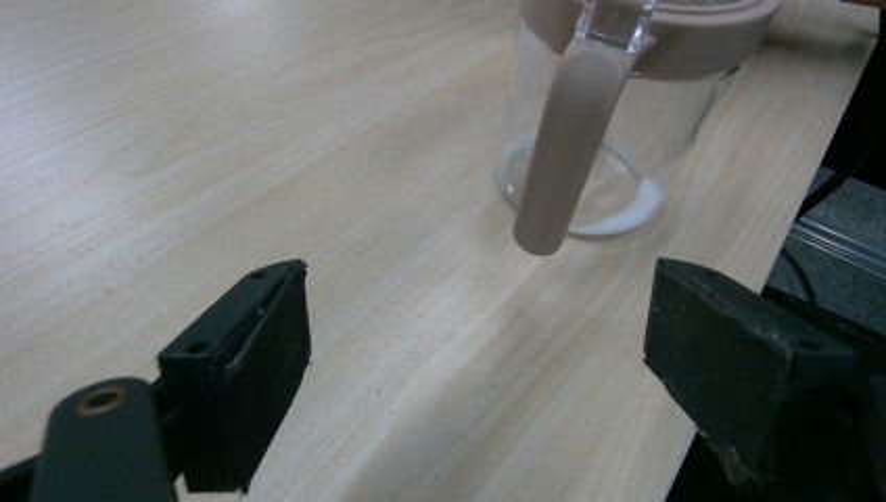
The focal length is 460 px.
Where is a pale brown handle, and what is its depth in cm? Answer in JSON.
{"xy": [594, 67], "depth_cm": 11.6}
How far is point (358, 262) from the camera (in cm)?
18.3
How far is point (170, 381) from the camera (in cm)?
6.3
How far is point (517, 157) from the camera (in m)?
0.19
